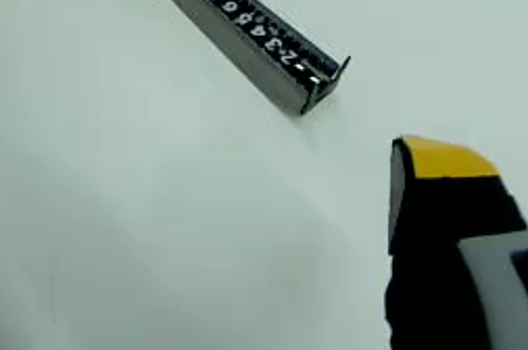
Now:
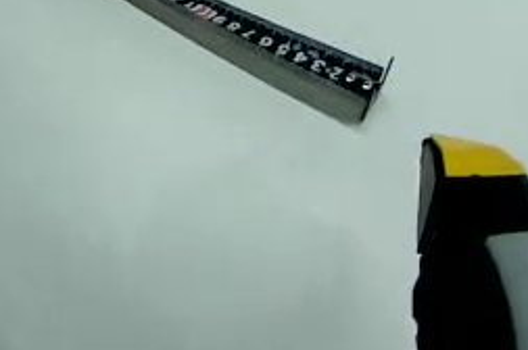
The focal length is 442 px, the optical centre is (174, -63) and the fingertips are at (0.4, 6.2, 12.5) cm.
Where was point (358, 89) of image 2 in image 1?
[305, 79]
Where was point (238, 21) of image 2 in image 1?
out of view
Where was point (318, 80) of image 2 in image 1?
[268, 60]
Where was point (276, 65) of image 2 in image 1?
[235, 35]
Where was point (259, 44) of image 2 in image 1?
[223, 8]
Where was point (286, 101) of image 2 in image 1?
[237, 75]
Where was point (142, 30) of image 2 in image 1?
out of view
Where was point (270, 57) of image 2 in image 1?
[230, 24]
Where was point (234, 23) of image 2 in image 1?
out of view
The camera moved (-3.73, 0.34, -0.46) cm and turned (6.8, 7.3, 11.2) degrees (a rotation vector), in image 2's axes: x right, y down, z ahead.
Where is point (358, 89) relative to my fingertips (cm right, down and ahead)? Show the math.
Match in image 1: (305, 79)
Lens distortion: too large to triangulate
Depth by eye ~ 18.4 cm
Right of the camera ~ 8.5 cm
Down from the camera ~ 7.0 cm
From the fingertips = (right, down, depth) - fingertips = (8.5, 7.0, 18.4) - (0.4, 6.2, 12.5) = (8.1, 0.8, 5.9) cm
Is that point where the fingertips would close? no
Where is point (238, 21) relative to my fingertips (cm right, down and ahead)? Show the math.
Match in image 1: out of view, so can't triangulate
Depth by eye ~ 23.5 cm
Right of the camera ~ 3.5 cm
Down from the camera ~ 4.6 cm
From the fingertips = (right, down, depth) - fingertips = (3.5, 4.6, 23.5) - (0.4, 6.2, 12.5) = (3.1, -1.6, 11.0) cm
Is that point where the fingertips would close? no
